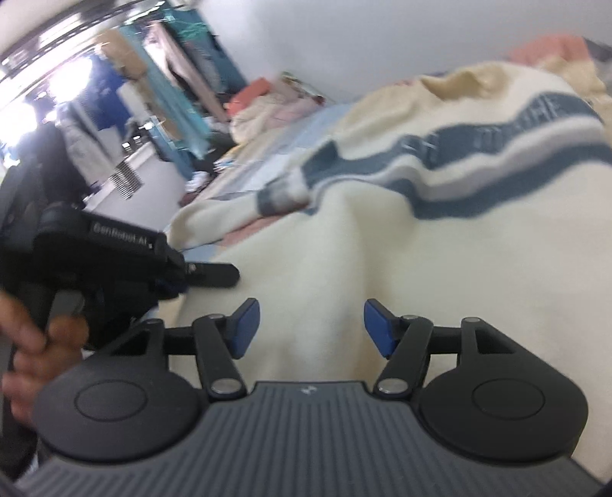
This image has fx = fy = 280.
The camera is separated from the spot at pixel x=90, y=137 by 4.2 feet.
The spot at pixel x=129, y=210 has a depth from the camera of 6.5 feet.
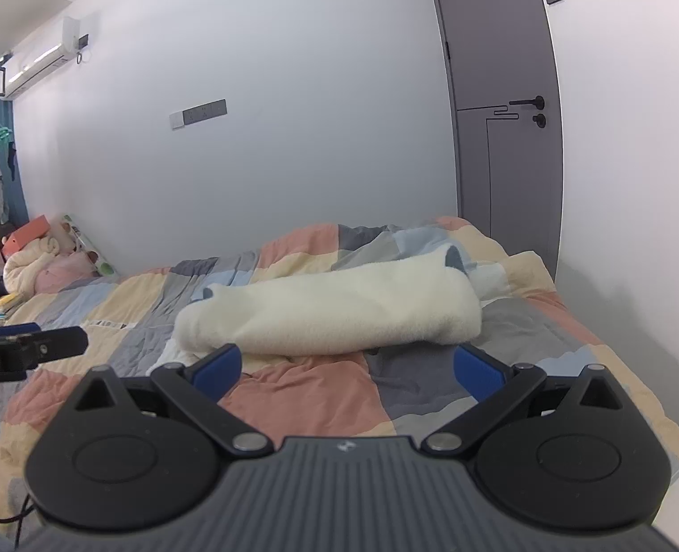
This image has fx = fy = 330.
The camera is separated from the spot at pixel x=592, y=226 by 2.6 feet.
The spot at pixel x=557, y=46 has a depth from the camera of 2.3 feet.
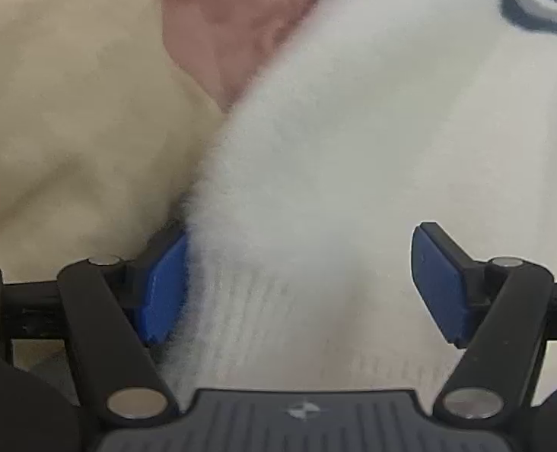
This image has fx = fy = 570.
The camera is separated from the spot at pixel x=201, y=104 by 0.6 feet.
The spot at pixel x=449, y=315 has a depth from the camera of 0.4 feet.
